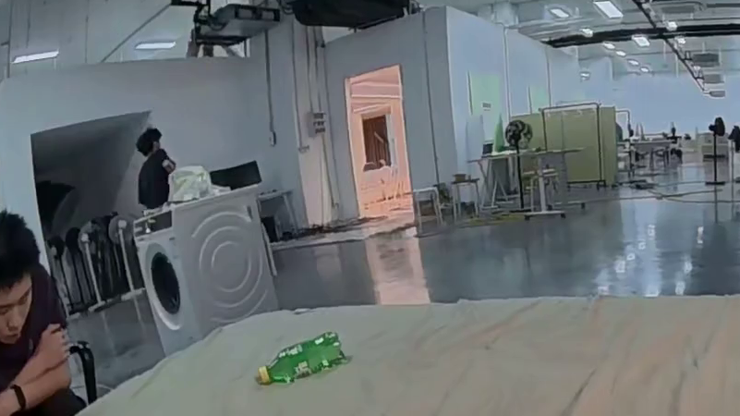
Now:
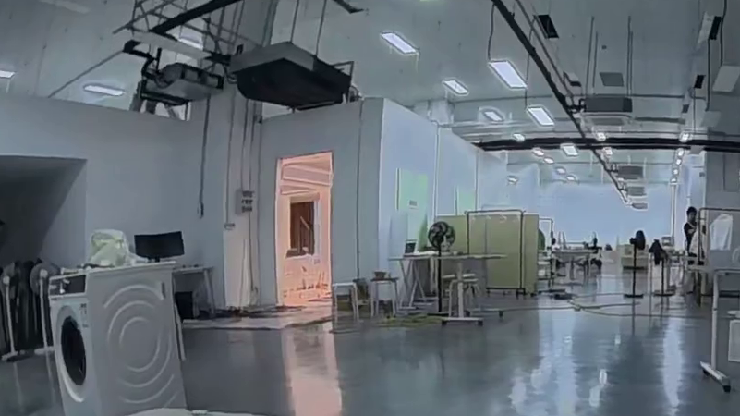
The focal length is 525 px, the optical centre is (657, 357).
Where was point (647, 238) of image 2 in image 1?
[726, 126]
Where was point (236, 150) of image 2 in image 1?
[301, 76]
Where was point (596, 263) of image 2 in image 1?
[676, 153]
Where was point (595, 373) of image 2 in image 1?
[679, 257]
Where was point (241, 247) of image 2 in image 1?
[317, 167]
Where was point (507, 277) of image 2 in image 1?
[587, 170]
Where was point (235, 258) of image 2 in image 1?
[312, 179]
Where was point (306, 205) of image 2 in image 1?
[378, 120]
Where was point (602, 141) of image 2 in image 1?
[674, 30]
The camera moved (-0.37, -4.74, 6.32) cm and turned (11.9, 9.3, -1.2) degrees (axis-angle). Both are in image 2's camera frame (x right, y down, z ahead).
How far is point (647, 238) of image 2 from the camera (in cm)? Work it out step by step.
In image 1: (726, 126)
Lens distortion: too large to triangulate
Depth by eye ≈ 700.3 cm
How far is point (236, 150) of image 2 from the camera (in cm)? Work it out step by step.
In image 1: (301, 76)
Lens distortion: too large to triangulate
Depth by eye ≈ 536.7 cm
